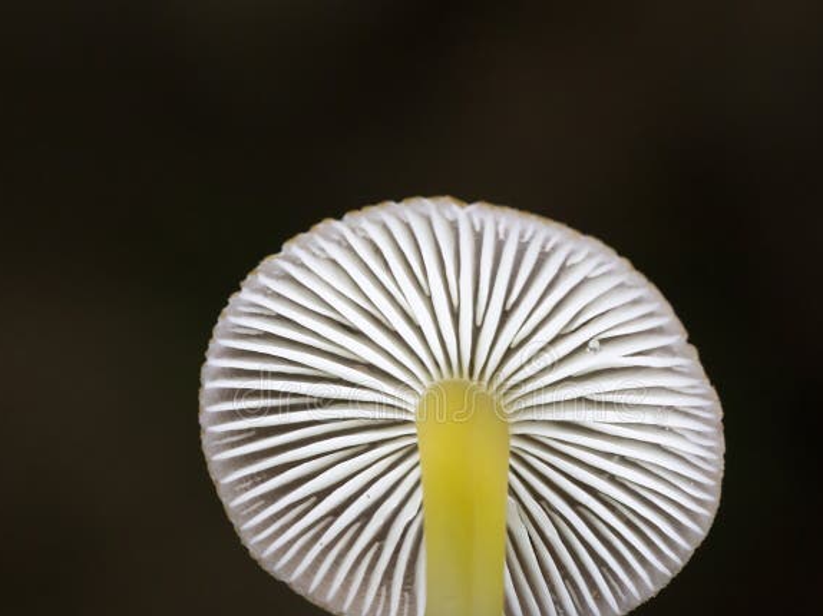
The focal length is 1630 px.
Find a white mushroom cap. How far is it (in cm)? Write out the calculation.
Position in the image: (492, 331)
Edges: (204, 366), (720, 464)
Span in pixels = √((720 - 204)² + (464 - 366)²) = 525 px
True span ≈ 2.1 cm
Distance from the camera = focal length · true span / span in pixels = 1630 · 2.1 / 525 = 6.5 cm
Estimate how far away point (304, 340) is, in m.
0.064
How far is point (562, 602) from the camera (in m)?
0.070
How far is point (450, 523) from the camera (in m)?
0.061
